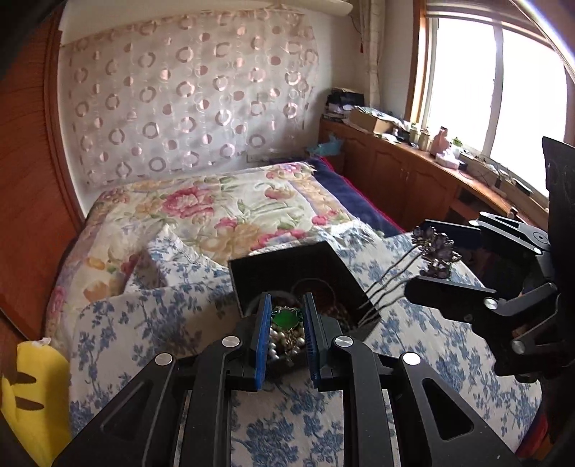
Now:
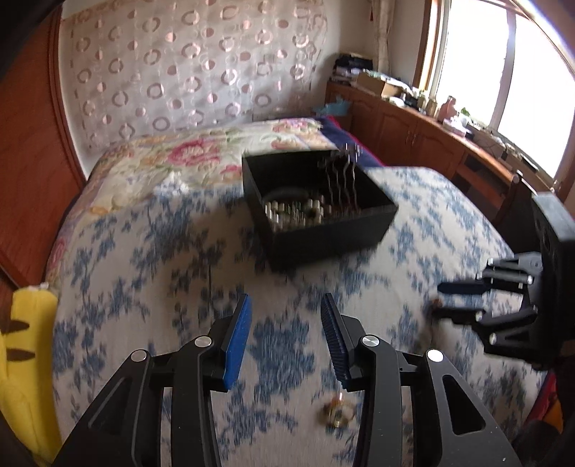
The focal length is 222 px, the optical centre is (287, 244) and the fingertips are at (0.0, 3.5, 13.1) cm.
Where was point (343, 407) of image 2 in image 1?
out of view
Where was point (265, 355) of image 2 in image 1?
[257, 447]
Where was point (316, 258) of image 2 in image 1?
[300, 366]
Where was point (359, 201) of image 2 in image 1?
[343, 300]
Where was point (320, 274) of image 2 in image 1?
[303, 380]
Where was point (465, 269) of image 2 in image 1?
[449, 348]
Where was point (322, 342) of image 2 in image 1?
[305, 438]
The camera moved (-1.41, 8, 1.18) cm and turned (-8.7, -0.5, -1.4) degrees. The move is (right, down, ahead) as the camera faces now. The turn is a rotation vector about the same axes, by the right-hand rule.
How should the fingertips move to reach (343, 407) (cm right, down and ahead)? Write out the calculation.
Same point in image 1: out of view, so can't triangulate
Depth by eye ≈ 12.7 cm
Right of the camera ≈ 4.1 cm
Down from the camera ≈ 12.0 cm
Offset = (right, down, depth) − fingertips = (4.1, 12.0, 12.7) − (0.0, 3.5, 13.1) = (4.1, 8.5, -0.4) cm
Between the fingers? no
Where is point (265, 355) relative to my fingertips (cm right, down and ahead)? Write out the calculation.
Same point in image 1: (257, 447)
Lens distortion: too large to triangulate
Depth by eye ≈ 15.2 cm
Right of the camera ≈ -1.7 cm
Down from the camera ≈ 8.4 cm
Offset = (right, down, depth) − fingertips = (-1.7, 8.4, 15.2) − (0.0, 3.5, 13.1) = (-1.7, 4.9, 2.1) cm
Between the fingers? no
